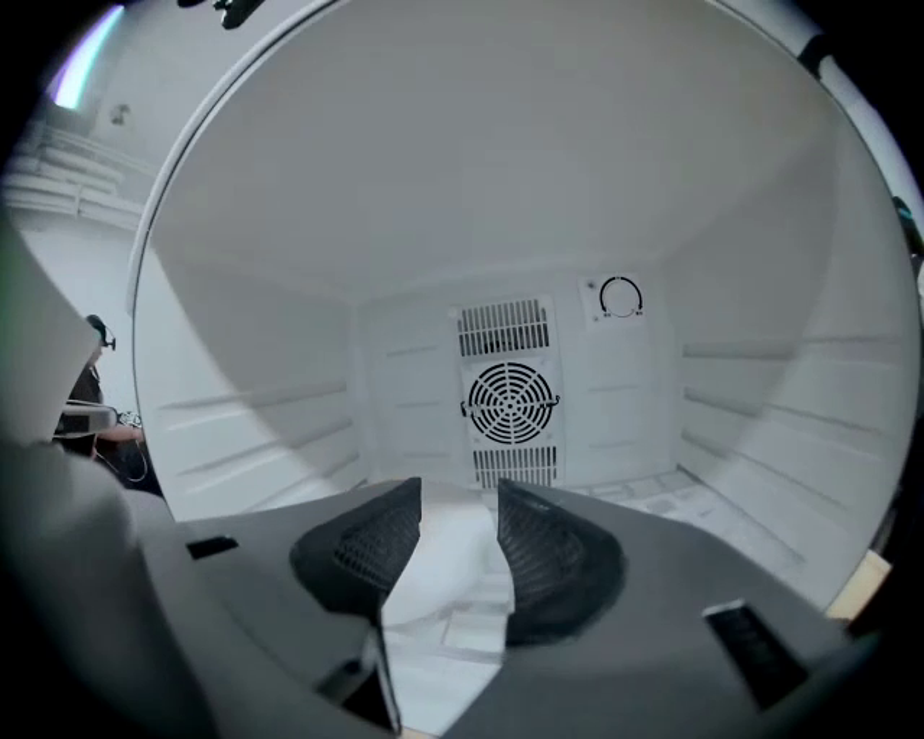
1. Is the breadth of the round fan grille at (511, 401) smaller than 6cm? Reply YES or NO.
NO
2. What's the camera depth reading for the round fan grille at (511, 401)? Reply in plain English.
The range from the camera to the round fan grille at (511, 401) is 20.7cm.
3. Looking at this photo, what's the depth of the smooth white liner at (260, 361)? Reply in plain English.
Looking through the camera, the smooth white liner at (260, 361) is about 13.3cm away.
